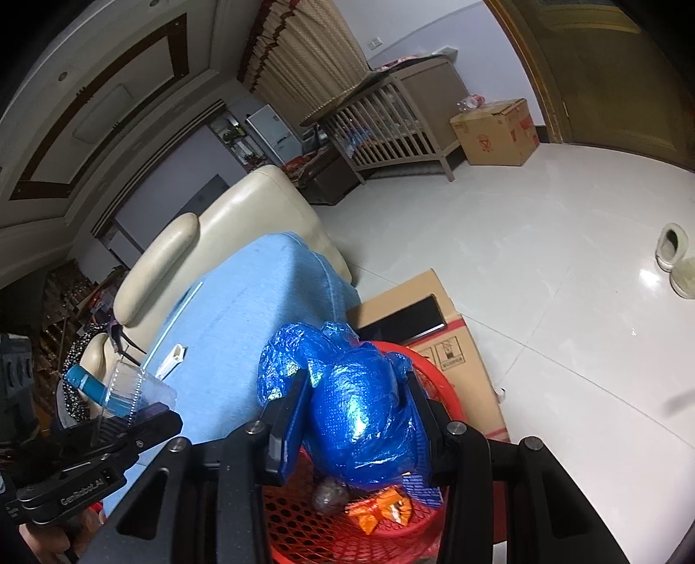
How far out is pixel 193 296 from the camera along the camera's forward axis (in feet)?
2.546

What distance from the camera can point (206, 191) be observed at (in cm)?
372.0

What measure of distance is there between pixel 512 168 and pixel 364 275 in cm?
120.1

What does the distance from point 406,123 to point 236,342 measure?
177.2 centimetres

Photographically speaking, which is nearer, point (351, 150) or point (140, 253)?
point (351, 150)

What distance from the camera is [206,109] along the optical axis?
3135 millimetres

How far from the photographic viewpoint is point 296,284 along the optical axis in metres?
0.377

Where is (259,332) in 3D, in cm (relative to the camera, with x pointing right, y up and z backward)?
(-11.6, -3.5, -32.3)

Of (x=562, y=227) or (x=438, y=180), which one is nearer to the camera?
(x=562, y=227)

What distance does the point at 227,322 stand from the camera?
0.417 meters

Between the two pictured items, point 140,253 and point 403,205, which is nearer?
point 403,205

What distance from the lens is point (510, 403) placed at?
23.97 inches

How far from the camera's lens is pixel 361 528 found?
0.778 ft

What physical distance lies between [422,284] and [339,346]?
37.4cm

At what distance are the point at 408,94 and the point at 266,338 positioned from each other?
66.05 inches

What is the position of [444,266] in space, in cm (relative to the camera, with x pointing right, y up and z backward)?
(41.5, 17.3, -113.5)

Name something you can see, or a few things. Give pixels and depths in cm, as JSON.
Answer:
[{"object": "blue bag wad", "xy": [361, 408], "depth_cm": 9.0}]

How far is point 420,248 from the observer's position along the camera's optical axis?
1.318 m
